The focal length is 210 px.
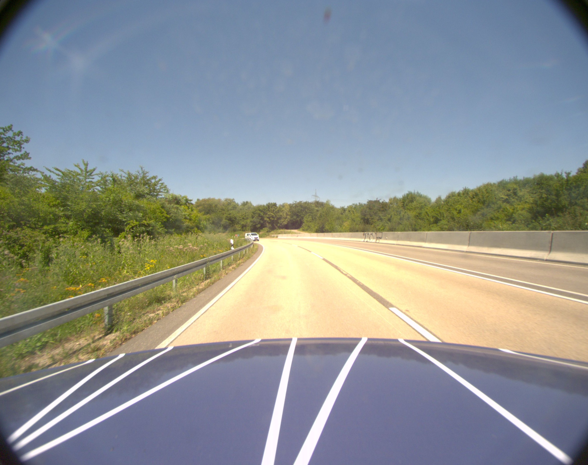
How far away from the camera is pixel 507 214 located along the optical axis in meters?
28.8

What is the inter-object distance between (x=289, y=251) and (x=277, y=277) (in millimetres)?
10154

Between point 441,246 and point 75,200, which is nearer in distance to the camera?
point 75,200

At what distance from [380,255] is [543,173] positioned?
5002cm

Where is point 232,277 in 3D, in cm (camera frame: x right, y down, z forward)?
(-248, 169, 815)

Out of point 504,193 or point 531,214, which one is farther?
point 504,193

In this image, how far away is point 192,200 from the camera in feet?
117

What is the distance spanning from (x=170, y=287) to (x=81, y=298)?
193 centimetres

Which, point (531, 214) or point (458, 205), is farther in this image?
point (458, 205)

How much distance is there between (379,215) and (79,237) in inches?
1878

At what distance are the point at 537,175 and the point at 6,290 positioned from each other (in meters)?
63.3

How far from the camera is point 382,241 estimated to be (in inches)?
828

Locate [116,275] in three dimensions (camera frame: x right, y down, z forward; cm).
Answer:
(-570, 131, 658)

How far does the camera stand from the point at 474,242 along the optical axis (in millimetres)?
11216

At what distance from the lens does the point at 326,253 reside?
48.4ft

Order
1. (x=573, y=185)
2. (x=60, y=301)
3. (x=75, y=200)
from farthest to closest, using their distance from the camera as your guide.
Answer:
(x=573, y=185)
(x=75, y=200)
(x=60, y=301)

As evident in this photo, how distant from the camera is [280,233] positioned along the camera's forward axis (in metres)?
69.4

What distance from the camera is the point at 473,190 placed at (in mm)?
45058

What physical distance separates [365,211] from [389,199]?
16343mm

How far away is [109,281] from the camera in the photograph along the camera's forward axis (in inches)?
255

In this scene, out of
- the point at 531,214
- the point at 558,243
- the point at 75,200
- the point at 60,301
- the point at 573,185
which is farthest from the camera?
the point at 531,214

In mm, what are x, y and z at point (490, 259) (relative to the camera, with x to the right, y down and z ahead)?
(9055, 1151, 9564)

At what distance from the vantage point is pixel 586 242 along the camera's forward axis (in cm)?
705
